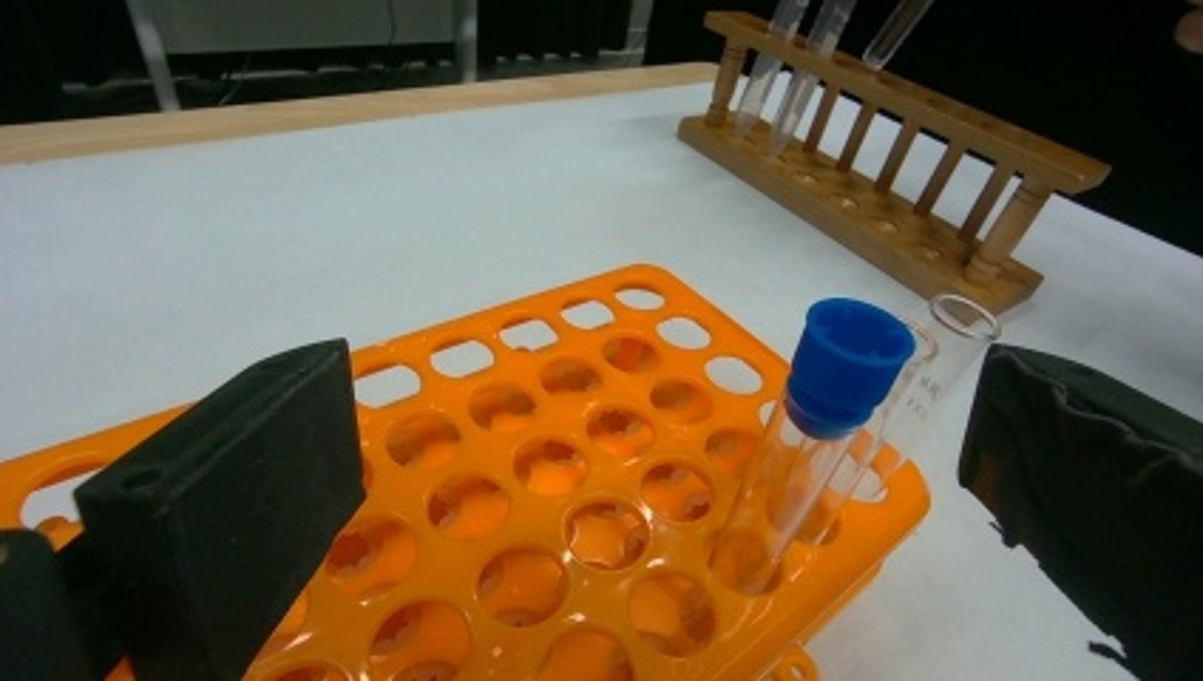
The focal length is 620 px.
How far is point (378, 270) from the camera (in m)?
0.28
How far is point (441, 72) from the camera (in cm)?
216.3
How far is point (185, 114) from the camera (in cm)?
41.0
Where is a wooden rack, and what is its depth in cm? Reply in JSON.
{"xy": [934, 253], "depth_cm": 34.4}
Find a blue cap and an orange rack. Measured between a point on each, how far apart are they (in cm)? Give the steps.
Blue cap: pixel (824, 395), depth: about 9.5 cm
Orange rack: pixel (566, 412), depth: about 16.6 cm
Difference across the image: about 4.5 cm
Depth difference = 16.6 - 9.5 = 7.1 cm
Total distance = sqrt(difference across the image^2 + depth difference^2) = sqrt(4.5^2 + 7.1^2) = 8.4 cm
